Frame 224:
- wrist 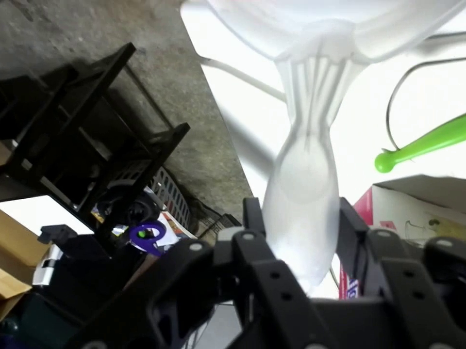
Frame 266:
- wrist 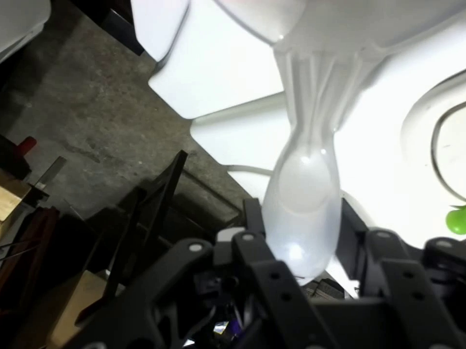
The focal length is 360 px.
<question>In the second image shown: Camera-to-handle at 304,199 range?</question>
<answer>The handle at 304,199 sits about 6.1 inches away.</answer>
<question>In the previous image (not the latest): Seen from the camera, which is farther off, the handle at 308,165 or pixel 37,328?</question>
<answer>Pixel 37,328 is further away.</answer>
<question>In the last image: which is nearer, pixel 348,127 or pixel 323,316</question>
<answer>Pretty sure it's pixel 323,316.</answer>
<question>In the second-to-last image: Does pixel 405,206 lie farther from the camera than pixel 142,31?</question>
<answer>nope</answer>
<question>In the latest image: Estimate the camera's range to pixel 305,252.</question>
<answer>Somewhere near 6.2 inches.</answer>
